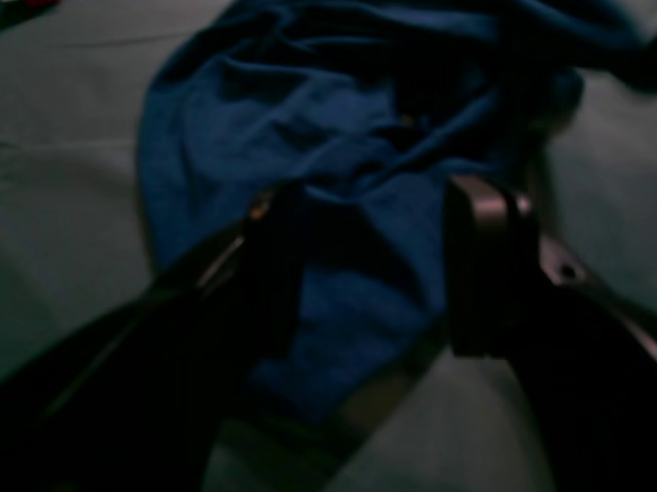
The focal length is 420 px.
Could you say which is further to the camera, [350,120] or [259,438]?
[350,120]

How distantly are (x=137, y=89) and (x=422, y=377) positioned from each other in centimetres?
30.9

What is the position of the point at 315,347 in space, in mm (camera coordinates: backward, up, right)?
(-218, -53, -6)

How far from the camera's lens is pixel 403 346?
219 mm

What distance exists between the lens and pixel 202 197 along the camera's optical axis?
28.2 cm

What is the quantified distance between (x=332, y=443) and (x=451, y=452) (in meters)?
0.063

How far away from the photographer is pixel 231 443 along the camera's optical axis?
22.8cm

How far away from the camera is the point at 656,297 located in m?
0.229

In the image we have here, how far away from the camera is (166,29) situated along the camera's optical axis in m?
0.383

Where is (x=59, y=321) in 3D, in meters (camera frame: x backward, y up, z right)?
(-0.272, -0.045, -0.158)

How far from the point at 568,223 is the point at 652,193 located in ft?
0.217

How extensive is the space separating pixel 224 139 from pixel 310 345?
0.163 metres

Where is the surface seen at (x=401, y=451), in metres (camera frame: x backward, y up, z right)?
(-0.213, -0.108, 0.039)

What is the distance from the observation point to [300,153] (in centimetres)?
28.6

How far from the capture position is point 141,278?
27.7 centimetres

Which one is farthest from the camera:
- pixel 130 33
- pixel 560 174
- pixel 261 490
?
pixel 130 33

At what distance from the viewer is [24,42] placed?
1.299ft

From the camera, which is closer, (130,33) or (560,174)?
(560,174)

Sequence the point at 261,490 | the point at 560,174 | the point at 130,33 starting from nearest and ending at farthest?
the point at 261,490, the point at 560,174, the point at 130,33

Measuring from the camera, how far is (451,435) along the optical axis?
8.34 inches

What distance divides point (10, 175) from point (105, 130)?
2.76 inches

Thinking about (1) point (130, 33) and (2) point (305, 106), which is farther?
(1) point (130, 33)

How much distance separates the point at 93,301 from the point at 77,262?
3.2cm
